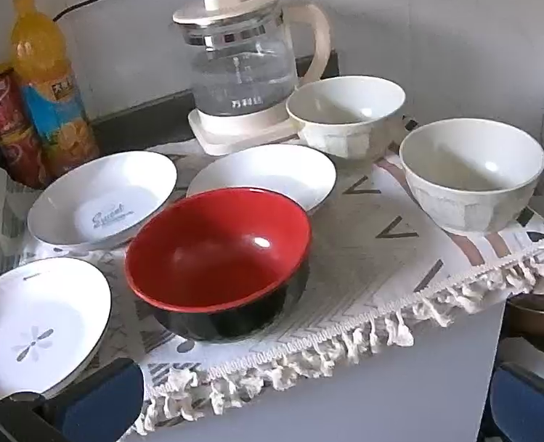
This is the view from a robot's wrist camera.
Query: How far does the camera sit from the surface at 466,226?
Result: 51.1 centimeters
Query: Depth to the orange juice bottle, please. Don't guess: give 'not visible' if it isn't shown.
Result: 68.6 centimeters
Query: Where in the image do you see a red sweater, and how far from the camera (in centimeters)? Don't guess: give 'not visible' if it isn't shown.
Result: not visible
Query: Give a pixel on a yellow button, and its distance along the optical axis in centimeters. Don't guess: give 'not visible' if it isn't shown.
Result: not visible
Query: Where in the image can you see the red-and-black bowl? Don't guess: give 'not visible' if it isn't shown.
Result: 219,259
Query: Camera-to-surface at 322,100 range?
Result: 71.3 centimeters
